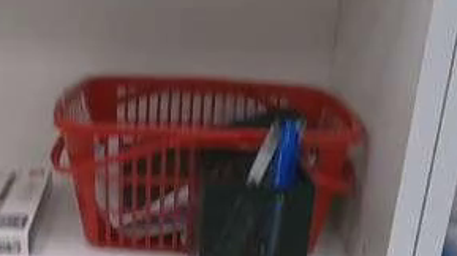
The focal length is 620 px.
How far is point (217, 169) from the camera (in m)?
0.432
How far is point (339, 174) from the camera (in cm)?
49.0
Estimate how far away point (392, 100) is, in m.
0.439
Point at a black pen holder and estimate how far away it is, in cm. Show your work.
Pixel: (252, 229)
Edges: (195, 238), (306, 246)
Size in the image = sqrt((306 - 195)^2 + (246 - 238)^2) = 111 px
True size ≈ 7.4 cm
Depth = focal length * true size / size in the image = 620 * 7.4 / 111 = 41.3 cm
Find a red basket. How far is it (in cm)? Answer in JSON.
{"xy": [133, 131], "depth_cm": 46.3}
